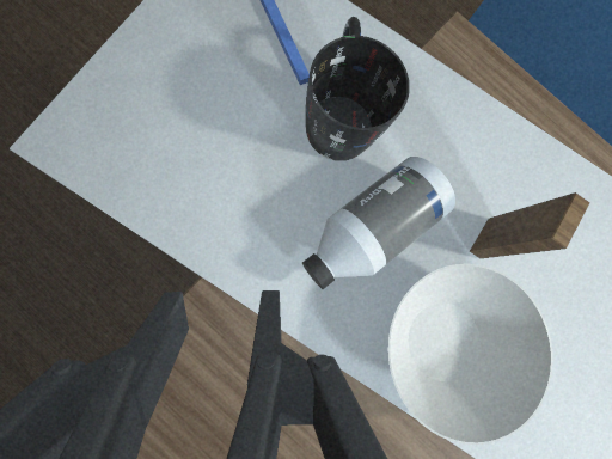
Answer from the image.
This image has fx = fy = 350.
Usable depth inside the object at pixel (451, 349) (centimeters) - 5 cm
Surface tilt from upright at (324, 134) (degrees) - 3°
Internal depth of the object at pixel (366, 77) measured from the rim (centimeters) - 8 cm
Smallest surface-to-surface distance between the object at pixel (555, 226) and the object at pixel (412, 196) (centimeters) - 5 cm
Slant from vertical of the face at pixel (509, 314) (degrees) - 37°
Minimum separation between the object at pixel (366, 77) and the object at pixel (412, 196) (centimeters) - 3 cm
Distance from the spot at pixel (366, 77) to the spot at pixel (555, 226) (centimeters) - 20 cm
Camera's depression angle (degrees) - 79°
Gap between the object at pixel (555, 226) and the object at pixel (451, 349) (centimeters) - 2 cm
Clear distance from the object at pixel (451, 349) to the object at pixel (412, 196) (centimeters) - 3 cm
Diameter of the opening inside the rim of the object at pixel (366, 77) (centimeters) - 8 cm
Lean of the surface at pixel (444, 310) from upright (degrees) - 89°
